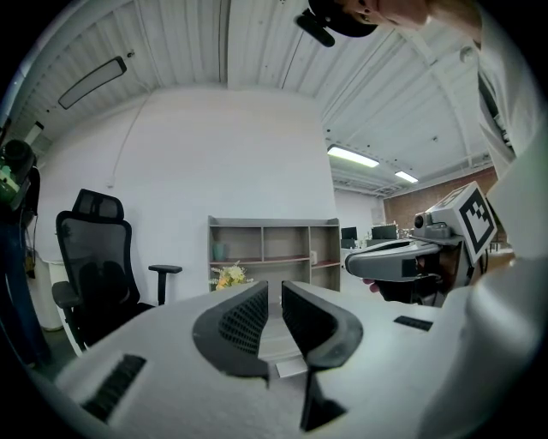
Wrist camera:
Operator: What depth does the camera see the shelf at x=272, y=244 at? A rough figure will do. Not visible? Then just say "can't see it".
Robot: Maybe 89 centimetres.
